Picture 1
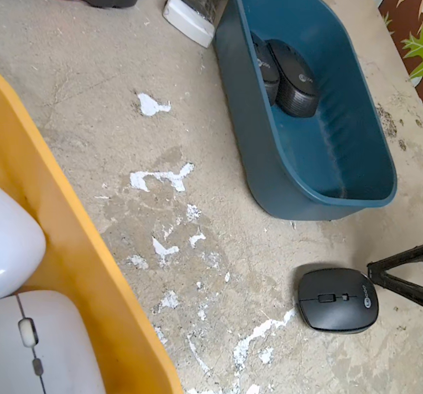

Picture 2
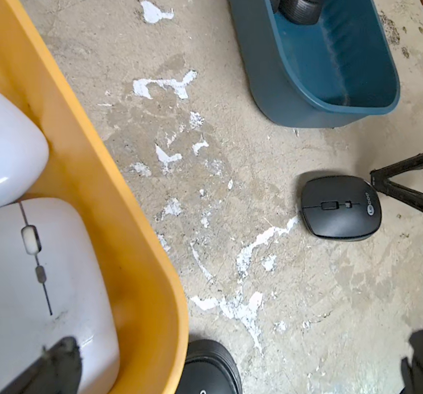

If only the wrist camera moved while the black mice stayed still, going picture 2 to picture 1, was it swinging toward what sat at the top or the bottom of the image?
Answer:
The top
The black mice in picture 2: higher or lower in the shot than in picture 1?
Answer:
Higher
